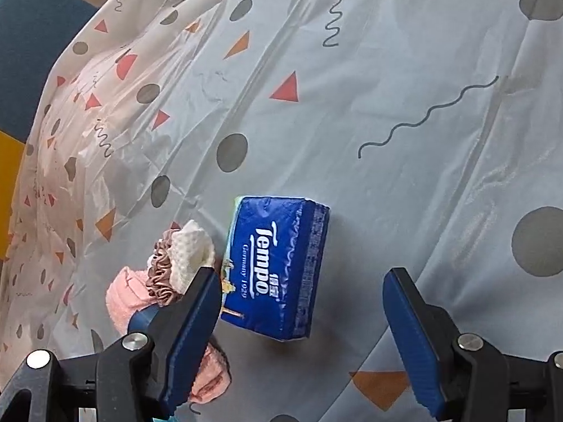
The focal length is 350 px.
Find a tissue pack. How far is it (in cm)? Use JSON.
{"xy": [276, 266], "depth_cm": 16.7}
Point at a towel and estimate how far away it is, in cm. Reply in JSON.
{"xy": [124, 295], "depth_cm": 23.1}
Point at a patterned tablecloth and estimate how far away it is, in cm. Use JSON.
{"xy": [478, 70], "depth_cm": 16.2}
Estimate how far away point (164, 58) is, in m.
0.391
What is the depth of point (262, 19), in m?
0.293
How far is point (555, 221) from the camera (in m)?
0.120
